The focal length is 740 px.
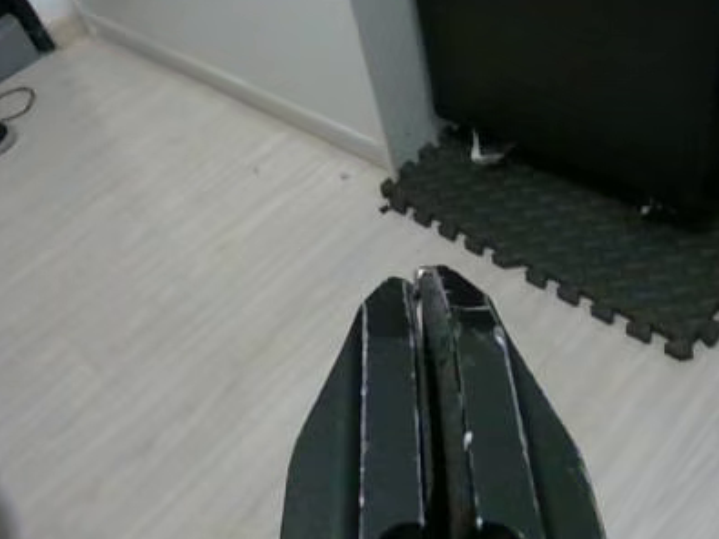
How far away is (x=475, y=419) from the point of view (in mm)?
76

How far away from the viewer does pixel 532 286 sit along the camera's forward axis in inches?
42.87

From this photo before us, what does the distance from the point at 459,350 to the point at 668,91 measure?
0.916m

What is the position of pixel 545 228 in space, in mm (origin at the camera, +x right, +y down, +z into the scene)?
(282, -63, 1131)

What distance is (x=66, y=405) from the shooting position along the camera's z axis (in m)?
1.153

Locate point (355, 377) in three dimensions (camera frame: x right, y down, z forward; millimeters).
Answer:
(0, 12, 81)

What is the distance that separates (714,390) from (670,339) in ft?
0.266

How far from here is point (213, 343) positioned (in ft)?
3.824

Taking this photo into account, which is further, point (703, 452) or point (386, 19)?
point (386, 19)

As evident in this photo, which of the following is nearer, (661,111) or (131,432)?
(661,111)

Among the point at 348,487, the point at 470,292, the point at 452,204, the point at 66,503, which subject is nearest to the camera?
the point at 348,487

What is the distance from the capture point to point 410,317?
90 millimetres

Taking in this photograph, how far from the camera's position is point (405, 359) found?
0.274 feet

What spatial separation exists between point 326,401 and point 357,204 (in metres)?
1.209

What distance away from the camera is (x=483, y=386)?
0.258ft

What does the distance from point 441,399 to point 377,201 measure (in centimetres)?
120.8

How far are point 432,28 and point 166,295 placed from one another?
2.017 ft

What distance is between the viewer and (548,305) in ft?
3.487

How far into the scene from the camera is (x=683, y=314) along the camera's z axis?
988 mm

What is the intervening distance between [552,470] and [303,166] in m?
1.330

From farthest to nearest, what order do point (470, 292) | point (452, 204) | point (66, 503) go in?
point (452, 204) → point (66, 503) → point (470, 292)

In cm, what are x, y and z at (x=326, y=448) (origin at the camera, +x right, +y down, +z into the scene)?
(-0.3, 1.8, 7.5)

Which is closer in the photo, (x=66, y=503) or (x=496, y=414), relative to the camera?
(x=496, y=414)
